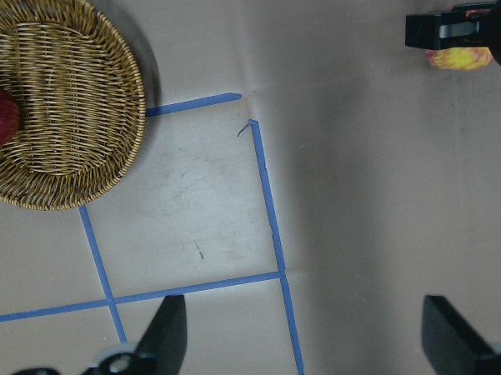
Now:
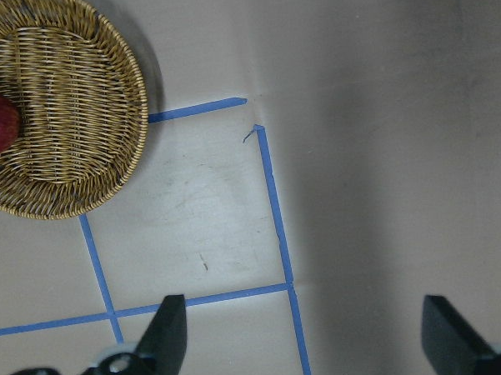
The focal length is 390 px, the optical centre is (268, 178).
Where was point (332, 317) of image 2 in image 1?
[322, 304]
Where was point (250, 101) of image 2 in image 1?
[244, 96]
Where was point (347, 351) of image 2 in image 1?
[336, 335]
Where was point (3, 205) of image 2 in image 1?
[5, 196]
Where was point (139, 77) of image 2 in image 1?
[137, 72]
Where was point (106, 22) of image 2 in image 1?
[104, 19]
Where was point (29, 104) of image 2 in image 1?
[29, 98]
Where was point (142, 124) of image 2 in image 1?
[140, 119]
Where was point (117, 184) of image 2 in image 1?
[115, 176]
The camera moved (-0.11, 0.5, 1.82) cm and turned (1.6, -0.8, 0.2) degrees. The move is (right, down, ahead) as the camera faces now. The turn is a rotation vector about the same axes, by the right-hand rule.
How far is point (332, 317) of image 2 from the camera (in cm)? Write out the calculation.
In image 1: (322, 304)
Lens distortion: small
Without the rotation = (322, 304) rotated by (-1.6, 0.8, -0.2) degrees = (329, 316)
Disparity in x = 329 − 332 = -3 px, too small to triangulate
Estimated depth ≈ 50.9 cm
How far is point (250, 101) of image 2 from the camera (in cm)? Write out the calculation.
In image 1: (244, 96)
Lens distortion: small
Without the rotation = (244, 96) rotated by (-1.6, 0.8, -0.2) degrees = (249, 107)
Disparity in y = 107 − 101 = 6 px, too small to triangulate
Estimated depth ≈ 44.7 cm
